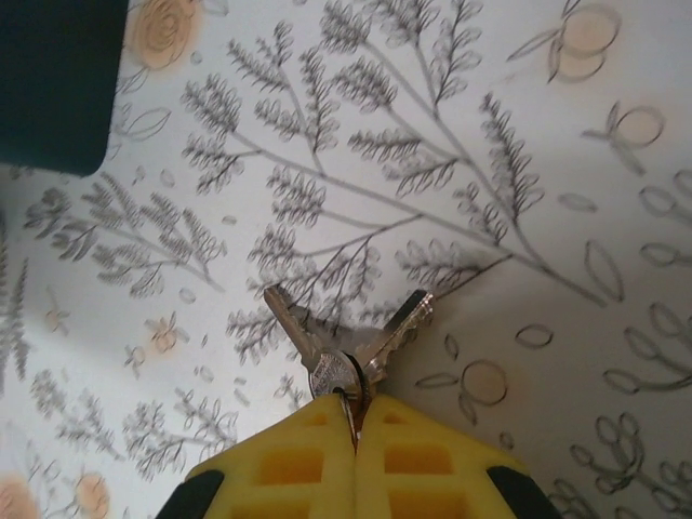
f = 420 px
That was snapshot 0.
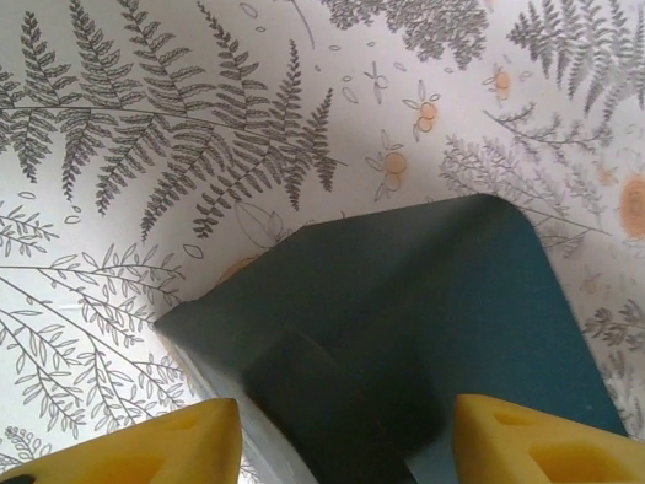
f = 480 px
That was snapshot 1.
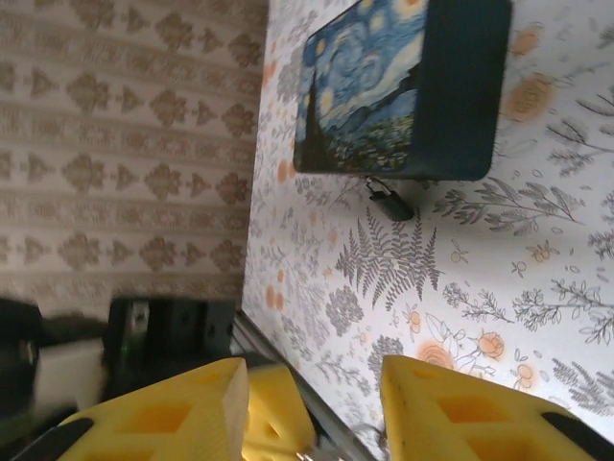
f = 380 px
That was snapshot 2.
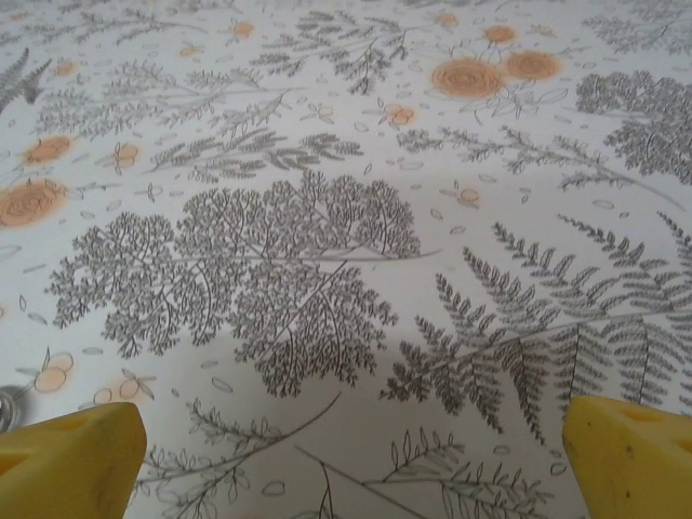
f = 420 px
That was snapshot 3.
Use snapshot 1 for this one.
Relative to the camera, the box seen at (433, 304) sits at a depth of 104 mm.
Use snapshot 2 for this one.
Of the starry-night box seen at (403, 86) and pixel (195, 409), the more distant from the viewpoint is the starry-night box seen at (403, 86).
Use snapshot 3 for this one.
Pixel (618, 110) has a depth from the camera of 224 mm.
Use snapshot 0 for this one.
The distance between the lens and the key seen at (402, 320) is 90 mm.
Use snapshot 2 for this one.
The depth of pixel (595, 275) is 196 mm.
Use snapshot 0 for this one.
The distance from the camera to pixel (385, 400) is 87 mm.
